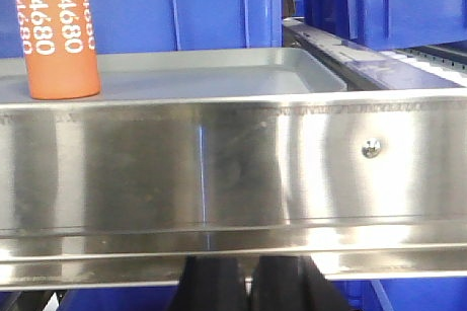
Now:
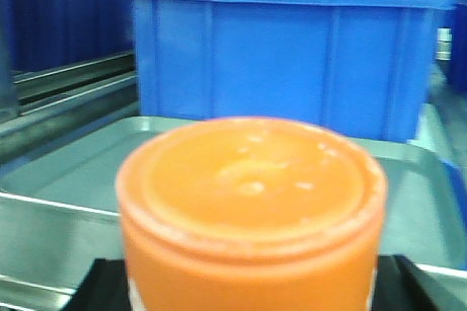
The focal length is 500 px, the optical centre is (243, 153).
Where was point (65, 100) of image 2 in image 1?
out of view
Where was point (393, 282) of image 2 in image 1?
on the gripper
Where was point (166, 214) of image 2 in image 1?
moved
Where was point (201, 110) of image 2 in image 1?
hidden
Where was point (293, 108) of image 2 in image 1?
[141, 31]
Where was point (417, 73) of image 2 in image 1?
out of view
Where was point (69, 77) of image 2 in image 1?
out of view
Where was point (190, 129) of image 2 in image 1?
moved
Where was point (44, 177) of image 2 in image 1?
out of view
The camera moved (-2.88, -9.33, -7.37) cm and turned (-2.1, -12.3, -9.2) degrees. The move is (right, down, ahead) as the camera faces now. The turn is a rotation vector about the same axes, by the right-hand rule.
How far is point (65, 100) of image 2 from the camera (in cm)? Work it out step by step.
Match in image 1: out of view, so can't triangulate
Depth by eye ≈ 63.3 cm
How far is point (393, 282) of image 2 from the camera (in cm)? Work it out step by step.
Match in image 1: it moves with the camera, so can't triangulate
Depth by eye ≈ 10.1 cm
